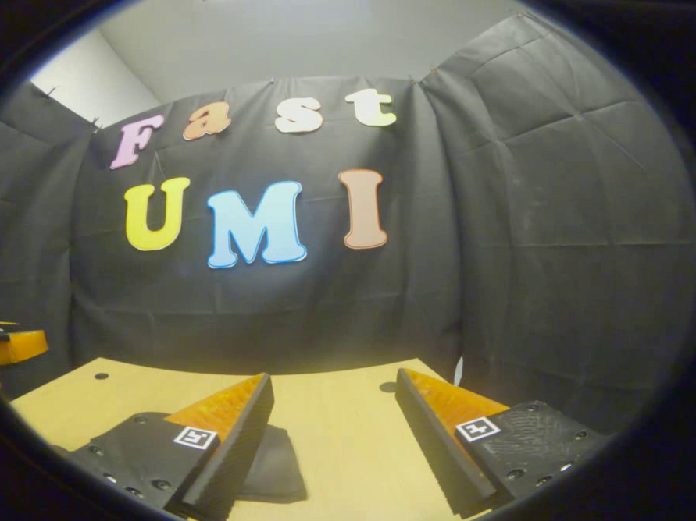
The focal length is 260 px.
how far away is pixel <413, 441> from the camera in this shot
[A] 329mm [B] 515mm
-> A
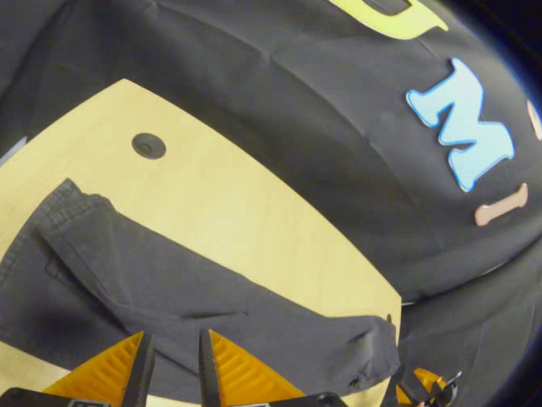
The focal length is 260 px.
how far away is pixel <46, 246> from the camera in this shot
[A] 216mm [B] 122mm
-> A
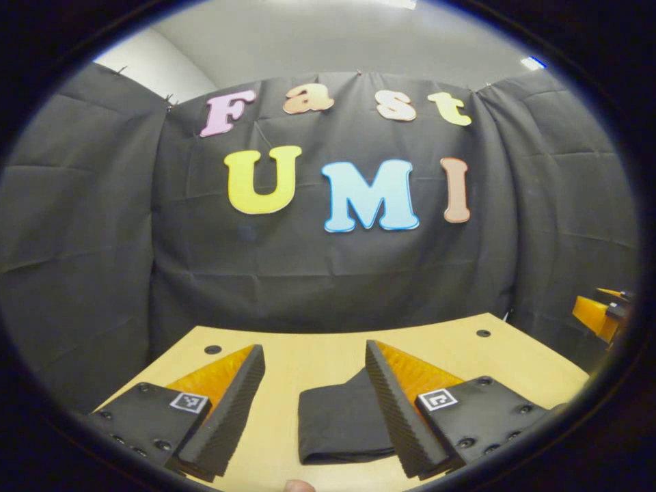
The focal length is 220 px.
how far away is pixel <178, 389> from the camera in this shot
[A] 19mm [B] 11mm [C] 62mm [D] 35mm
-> C
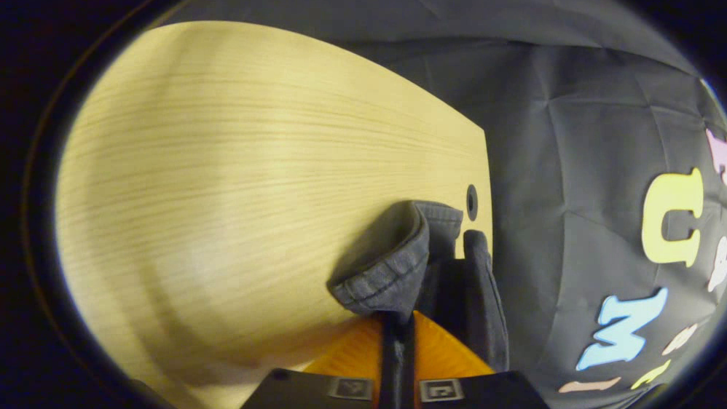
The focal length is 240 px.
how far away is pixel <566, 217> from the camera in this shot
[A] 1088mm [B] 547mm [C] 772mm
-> B
